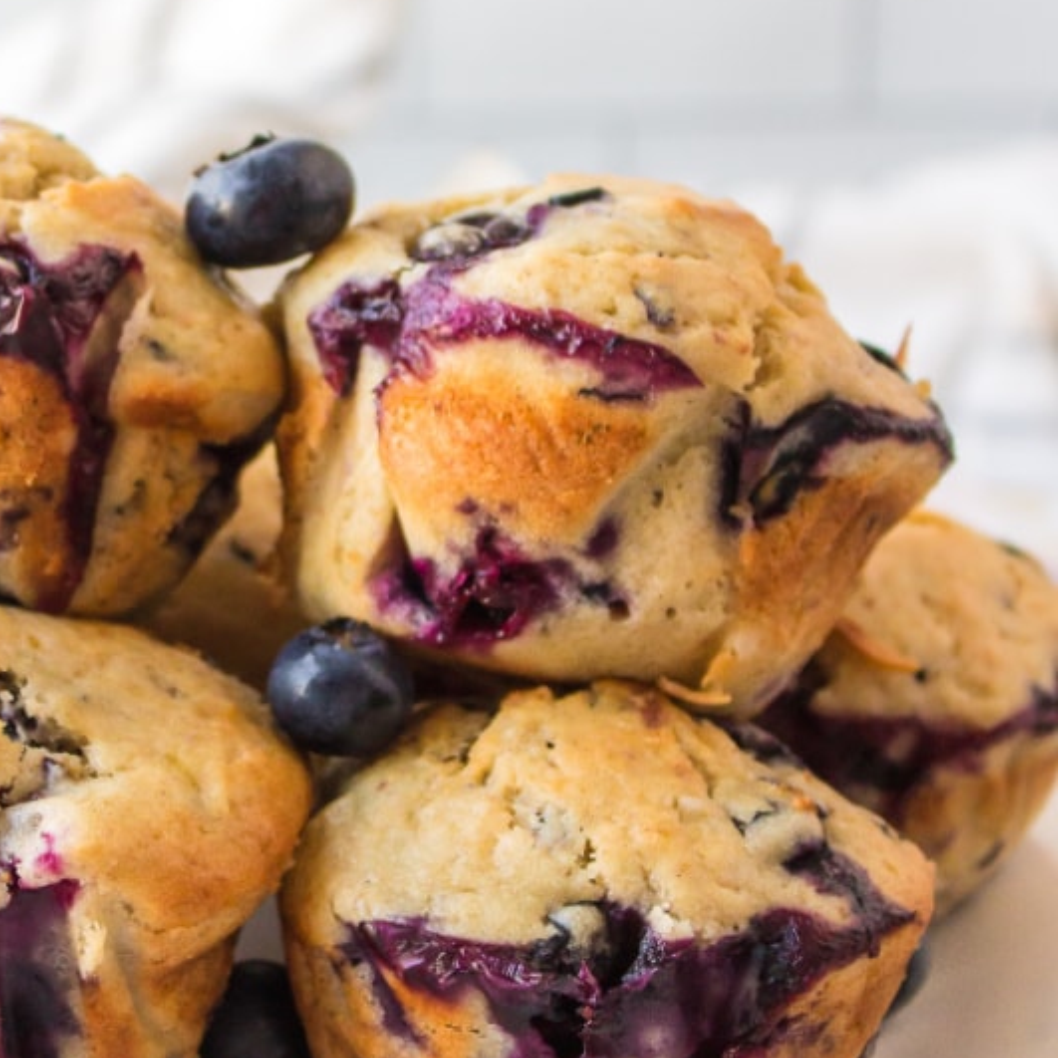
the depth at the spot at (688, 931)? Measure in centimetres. Roughly 33.4cm.
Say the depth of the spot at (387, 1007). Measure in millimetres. Roughly 340mm.
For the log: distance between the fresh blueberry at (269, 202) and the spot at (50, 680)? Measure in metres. Roughly 0.055m.
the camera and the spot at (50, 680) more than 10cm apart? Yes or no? Yes.
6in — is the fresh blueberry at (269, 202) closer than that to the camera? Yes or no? No.
